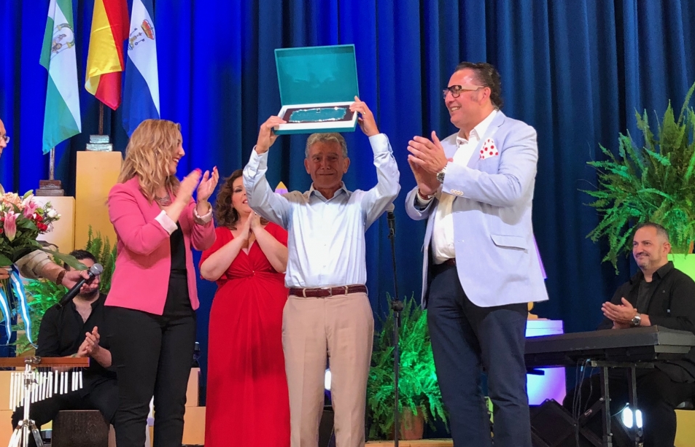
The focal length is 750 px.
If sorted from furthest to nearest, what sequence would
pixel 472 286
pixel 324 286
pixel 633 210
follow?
pixel 633 210 > pixel 324 286 > pixel 472 286

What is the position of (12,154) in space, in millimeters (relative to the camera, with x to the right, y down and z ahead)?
(-2336, -482, 5248)

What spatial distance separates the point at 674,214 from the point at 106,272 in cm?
357

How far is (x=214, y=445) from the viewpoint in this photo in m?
3.40

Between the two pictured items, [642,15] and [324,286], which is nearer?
[324,286]

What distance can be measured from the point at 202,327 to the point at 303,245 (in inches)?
89.7

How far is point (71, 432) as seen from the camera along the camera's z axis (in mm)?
3640

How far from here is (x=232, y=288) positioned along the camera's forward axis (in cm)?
357

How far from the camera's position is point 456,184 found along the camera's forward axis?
261 centimetres

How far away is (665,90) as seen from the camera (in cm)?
583

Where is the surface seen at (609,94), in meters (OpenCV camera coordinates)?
(2.03, -1.00, 5.82)

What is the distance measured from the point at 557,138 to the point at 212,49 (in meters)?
2.68

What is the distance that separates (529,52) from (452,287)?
11.7 feet

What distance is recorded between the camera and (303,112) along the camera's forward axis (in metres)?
3.15

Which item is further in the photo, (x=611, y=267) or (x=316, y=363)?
(x=611, y=267)

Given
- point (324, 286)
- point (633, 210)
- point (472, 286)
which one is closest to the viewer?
point (472, 286)

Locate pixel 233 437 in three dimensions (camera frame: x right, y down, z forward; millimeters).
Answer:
(-513, 964, 3393)

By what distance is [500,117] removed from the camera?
9.42ft

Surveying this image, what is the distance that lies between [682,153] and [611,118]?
2.90ft

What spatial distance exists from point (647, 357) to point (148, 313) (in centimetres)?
210

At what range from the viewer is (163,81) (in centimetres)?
545

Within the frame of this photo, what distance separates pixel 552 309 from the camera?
552cm
